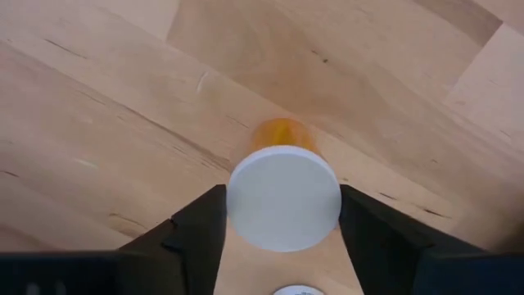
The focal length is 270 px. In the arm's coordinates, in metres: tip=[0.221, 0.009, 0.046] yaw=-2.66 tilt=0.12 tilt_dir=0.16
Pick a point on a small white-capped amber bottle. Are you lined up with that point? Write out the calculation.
Small white-capped amber bottle: at (284, 195)
Going straight down, the gripper lands at: (285, 194)
Error right in the image ≈ 0.000 m
Error up in the image ≈ 0.004 m
Image right, in the arm's axes = (cos(yaw), sin(yaw)) = (cos(-2.66), sin(-2.66)) = (-0.886, -0.463)
Image up, in the arm's axes = (-sin(yaw), cos(yaw)) = (0.463, -0.886)
Move = error right × image right + error up × image up = 0.000 × (-0.886, -0.463) + 0.004 × (0.463, -0.886) = (0.002, -0.004) m
New position = tip + move = (0.221, 0.009) + (0.002, -0.004) = (0.223, 0.005) m
Distance to move = √(0.002² + (-0.004)²) = 0.004 m
Lined up (within 0.02 m)? 0.004 < 0.02, so yes
